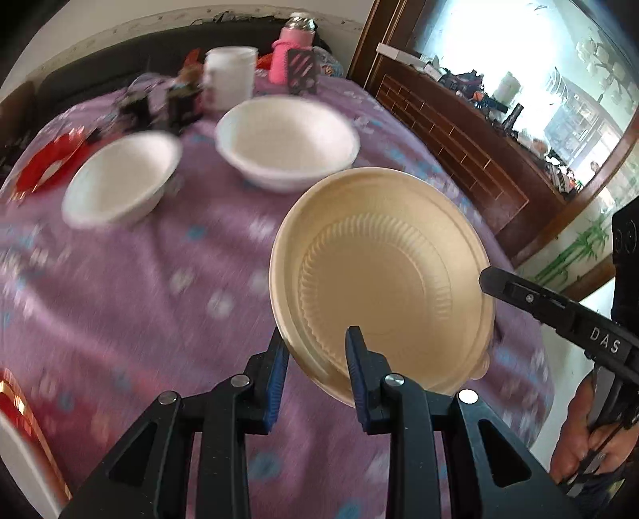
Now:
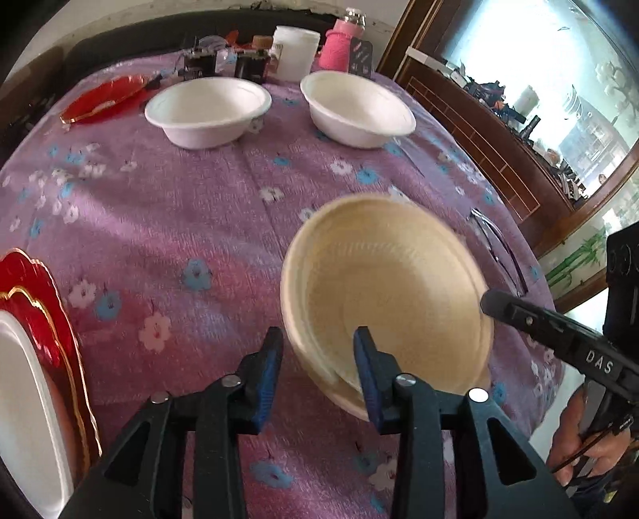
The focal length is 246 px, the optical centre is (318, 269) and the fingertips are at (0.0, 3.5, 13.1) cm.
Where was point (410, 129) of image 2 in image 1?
[350, 160]
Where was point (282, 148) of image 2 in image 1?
[199, 213]
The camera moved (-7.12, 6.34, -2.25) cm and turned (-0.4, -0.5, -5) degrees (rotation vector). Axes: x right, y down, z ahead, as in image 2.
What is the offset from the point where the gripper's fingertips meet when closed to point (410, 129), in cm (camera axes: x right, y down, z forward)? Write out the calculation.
In image 1: (350, 160)
Lens distortion: too large to triangulate
Estimated depth ~ 24.6 cm
Right of the camera ~ 11.0 cm
Down from the camera ~ -16.8 cm
From the fingertips = (right, down, depth) - fingertips = (11.0, -16.8, 24.6) - (0.0, 3.5, 13.1) = (11.0, -20.3, 11.5) cm
Would closing now pinch that exact spot? no
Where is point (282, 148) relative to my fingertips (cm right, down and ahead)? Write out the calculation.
In image 1: (199, 213)
Lens distortion: too large to triangulate
Estimated depth ~ 23.7 cm
Right of the camera ~ -3.8 cm
Down from the camera ~ -12.8 cm
From the fingertips = (right, down, depth) - fingertips = (-3.8, -12.8, 23.7) - (0.0, 3.5, 13.1) = (-3.8, -16.3, 10.6) cm
Would closing now pinch that exact spot? no
